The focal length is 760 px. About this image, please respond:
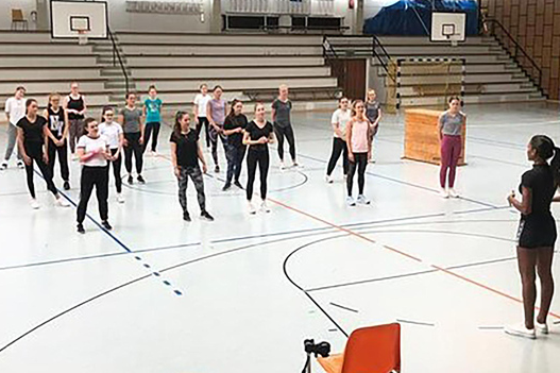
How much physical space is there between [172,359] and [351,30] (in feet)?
96.0

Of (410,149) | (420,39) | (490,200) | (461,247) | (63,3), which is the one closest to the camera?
(461,247)

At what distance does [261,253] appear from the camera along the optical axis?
29.1 ft

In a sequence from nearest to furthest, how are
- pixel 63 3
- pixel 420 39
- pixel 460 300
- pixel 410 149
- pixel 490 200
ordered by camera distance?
pixel 460 300
pixel 490 200
pixel 410 149
pixel 63 3
pixel 420 39

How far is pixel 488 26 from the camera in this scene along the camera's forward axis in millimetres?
35768

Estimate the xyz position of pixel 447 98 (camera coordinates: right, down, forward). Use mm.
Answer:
(6664, -3500, 30322)

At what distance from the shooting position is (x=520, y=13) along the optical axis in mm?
33848

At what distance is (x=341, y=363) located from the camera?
14.6 ft

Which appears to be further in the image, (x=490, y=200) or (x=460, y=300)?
(x=490, y=200)

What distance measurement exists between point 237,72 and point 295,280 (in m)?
21.3

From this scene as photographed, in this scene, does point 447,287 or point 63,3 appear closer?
point 447,287

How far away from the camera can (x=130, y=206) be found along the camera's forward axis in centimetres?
1156

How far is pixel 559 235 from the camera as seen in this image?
385 inches

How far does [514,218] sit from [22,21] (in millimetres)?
22221

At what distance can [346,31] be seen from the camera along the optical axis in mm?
33484

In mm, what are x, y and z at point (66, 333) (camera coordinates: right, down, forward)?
(-1785, 1226, 6303)

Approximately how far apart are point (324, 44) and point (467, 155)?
50.4 feet

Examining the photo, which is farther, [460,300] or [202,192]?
[202,192]

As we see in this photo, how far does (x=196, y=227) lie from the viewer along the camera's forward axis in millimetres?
10148

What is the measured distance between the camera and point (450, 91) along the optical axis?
30751mm

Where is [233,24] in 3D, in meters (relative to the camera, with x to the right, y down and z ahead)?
(-1.91, -6.58, 31.01)

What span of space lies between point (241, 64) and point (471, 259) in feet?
70.0

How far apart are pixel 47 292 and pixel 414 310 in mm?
3528
